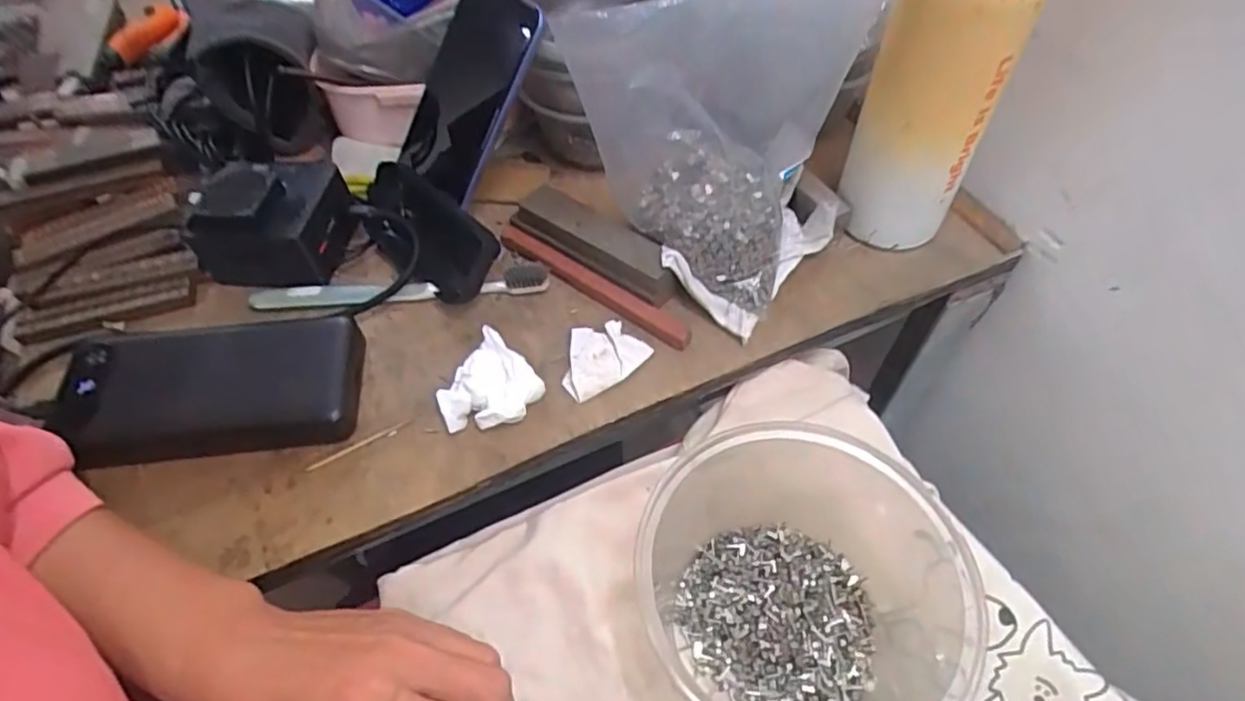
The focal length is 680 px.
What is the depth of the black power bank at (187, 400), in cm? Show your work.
Edge pixels: (46, 417), (363, 382)
Actual size across the view ≈ 17.6 cm
Size in the image = sqrt((363 - 46)^2 + (417 - 382)^2) = 319 px
Distance = focal length * actual size / size in the image = 680 * 17.6 / 319 = 37.5 cm
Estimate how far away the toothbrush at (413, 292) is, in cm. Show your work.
Edge pixels: (249, 298), (549, 277)
Actual size across the view ≈ 18.8 cm
Size in the image = sqrt((549 - 249)^2 + (298 - 277)^2) = 301 px
Distance = focal length * actual size / size in the image = 680 * 18.8 / 301 = 42.5 cm
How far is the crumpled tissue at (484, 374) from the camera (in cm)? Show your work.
Edge pixels: (520, 354), (449, 433)
Actual size across the view ≈ 5.8 cm
Size in the image = sqrt((520 - 449)^2 + (433 - 354)^2) = 106 px
Distance = focal length * actual size / size in the image = 680 * 5.8 / 106 = 37.2 cm
